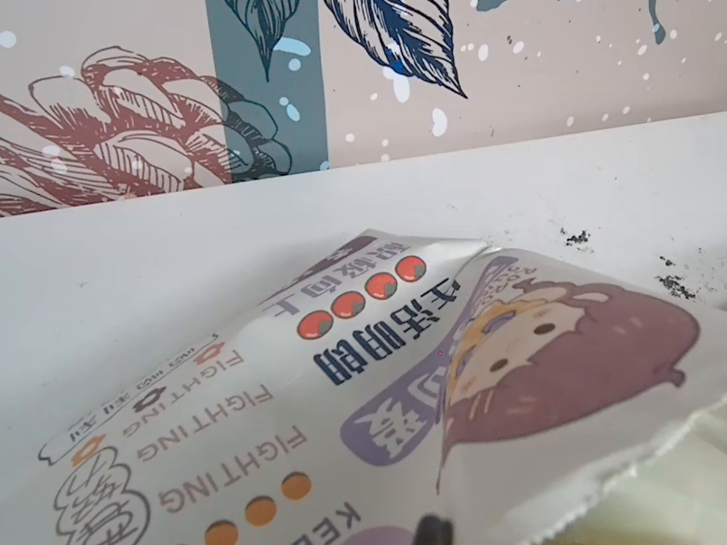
From the camera's viewpoint, the farther of pixel [87, 118] and pixel [664, 51] is pixel [664, 51].
From the viewpoint of this photo, pixel [247, 264] is 44.6 cm away.
From pixel [87, 118] to pixel [485, 68] it is 34.1 cm.
The estimated depth of pixel [268, 89] from the camera is 48.2 cm.
